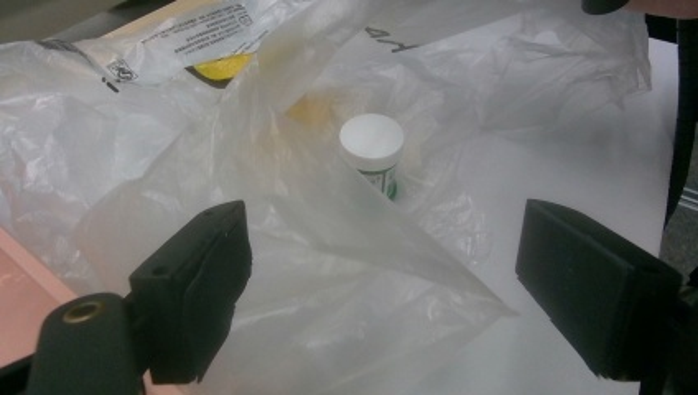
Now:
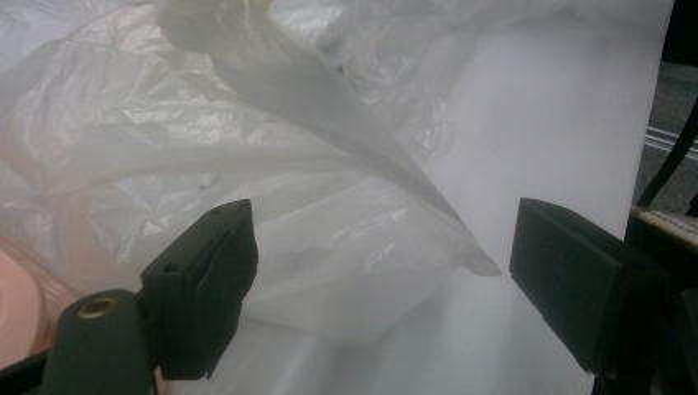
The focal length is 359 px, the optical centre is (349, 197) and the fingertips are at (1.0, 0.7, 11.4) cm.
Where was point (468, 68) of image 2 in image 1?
[501, 174]
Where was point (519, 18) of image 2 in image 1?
[546, 128]
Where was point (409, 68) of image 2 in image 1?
[449, 172]
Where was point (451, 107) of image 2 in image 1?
[490, 216]
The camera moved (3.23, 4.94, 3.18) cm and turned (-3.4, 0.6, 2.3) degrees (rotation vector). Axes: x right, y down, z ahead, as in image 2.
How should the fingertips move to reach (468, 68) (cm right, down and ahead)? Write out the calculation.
Same point in image 1: (501, 174)
Lens distortion: small
With the camera's turn undone = (501, 174) rotated by (3.4, -0.6, -2.3) degrees = (496, 147)
Shift in y = 147 - 68 = 79 px
Pixels from centre = 147 - 197 = -50 px
Depth = (focal length * move down - pixels from centre * move ahead) / shift = (359 * 4.94 - (-50) * 3.18) / 79 = (1773.46 - (-159)) / 79 = 1932.46 / 79 = 24.5 cm
Right of the camera ~ 8.2 cm
Down from the camera ~ -8.9 cm
From the fingertips = (right, down, depth) - fingertips = (8.2, -8.9, 24.5) - (1.0, 0.7, 11.4) = (7.2, -9.6, 13.1) cm
Between the fingers? no
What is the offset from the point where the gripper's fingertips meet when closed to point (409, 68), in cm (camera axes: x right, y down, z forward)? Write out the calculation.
Same point in image 1: (449, 172)
Lens distortion: small
With the camera's turn undone = (449, 172) rotated by (3.4, -0.6, -2.3) degrees = (444, 147)
Shift in y = 147 - 68 = 79 px
Pixels from centre = 147 - 197 = -50 px
Depth = (focal length * move down - pixels from centre * move ahead) / shift = (359 * 4.94 - (-50) * 3.18) / 79 = (1773.46 - (-159)) / 79 = 1932.46 / 79 = 24.5 cm
Right of the camera = (x - centre x) * depth / focal length = (409 - 349) * 24.5 / 359 = 4.1 cm
Down from the camera = (y - centre y) * depth / focal length = (68 - 197) * 24.5 / 359 = -8.8 cm
From the fingertips = (right, down, depth) - fingertips = (4.1, -8.8, 24.5) - (1.0, 0.7, 11.4) = (3.1, -9.5, 13.1) cm
Between the fingers? no
